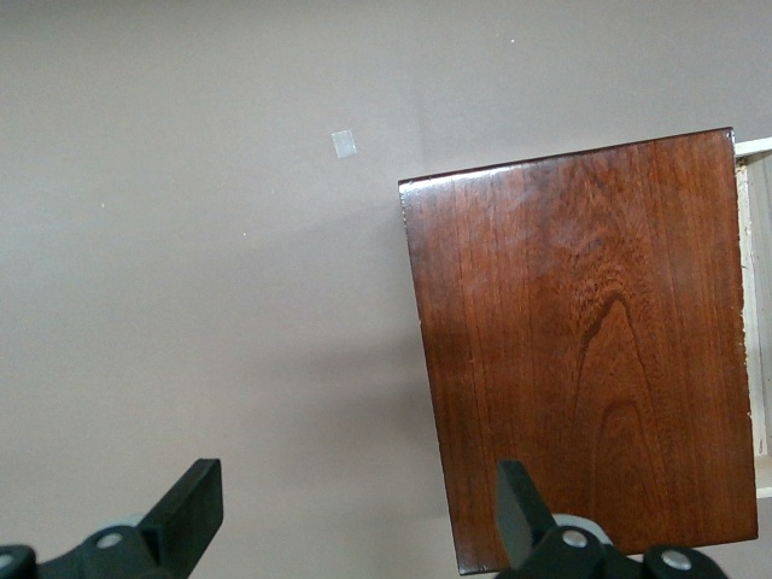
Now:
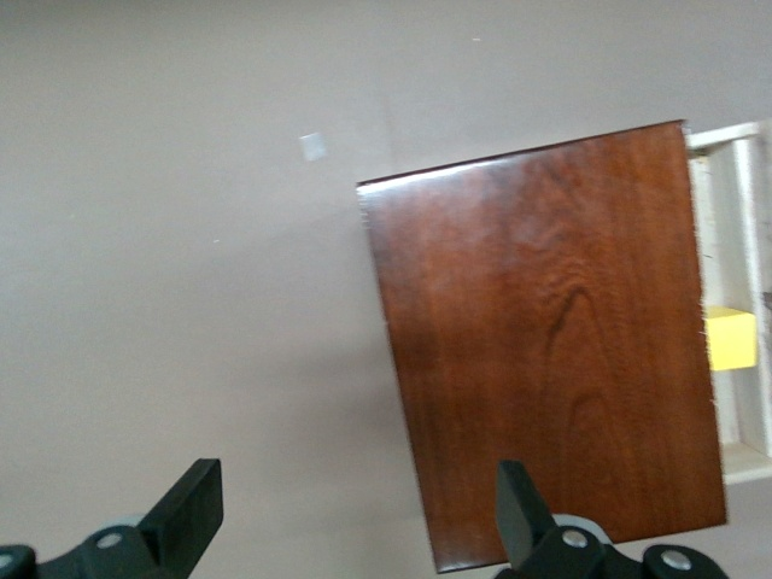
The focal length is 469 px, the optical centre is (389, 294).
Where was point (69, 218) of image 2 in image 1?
[100, 207]
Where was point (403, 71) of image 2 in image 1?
[438, 71]
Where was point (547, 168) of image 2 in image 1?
[588, 172]
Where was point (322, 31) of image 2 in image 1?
[358, 29]
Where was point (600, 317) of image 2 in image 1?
[636, 324]
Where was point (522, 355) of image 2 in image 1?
[556, 359]
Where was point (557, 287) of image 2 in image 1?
[595, 293]
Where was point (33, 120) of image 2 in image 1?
[69, 109]
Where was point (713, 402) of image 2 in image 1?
[748, 414]
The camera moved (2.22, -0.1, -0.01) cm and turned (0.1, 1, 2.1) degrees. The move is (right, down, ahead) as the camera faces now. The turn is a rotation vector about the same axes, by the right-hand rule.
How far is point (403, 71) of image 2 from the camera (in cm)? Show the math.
Match in image 1: (438, 71)
Lens distortion: small
Corrected for the turn = (438, 71) rotated by (-0.1, -1, -2.1) degrees = (422, 71)
Shift in x = 422 - 403 = 19 px
Pixels from centre = 422 - 389 = 33 px
Depth = (focal length * move right - pixels from centre * move ahead) / shift = (469 * 2.22 - 33 * (-0.01)) / 19 = (1041.18 - (-0.33)) / 19 = 1041.51 / 19 = 54.8 cm
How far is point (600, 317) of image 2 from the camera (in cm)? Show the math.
Match in image 1: (636, 324)
Lens distortion: small
Corrected for the turn = (636, 324) rotated by (-0.1, -1, -2.1) degrees = (627, 316)
Shift in x = 627 - 600 = 27 px
Pixels from centre = 627 - 389 = 238 px
Depth = (focal length * move right - pixels from centre * move ahead) / shift = (469 * 2.22 - 238 * (-0.01)) / 27 = (1041.18 - (-2.38)) / 27 = 1043.56 / 27 = 38.7 cm
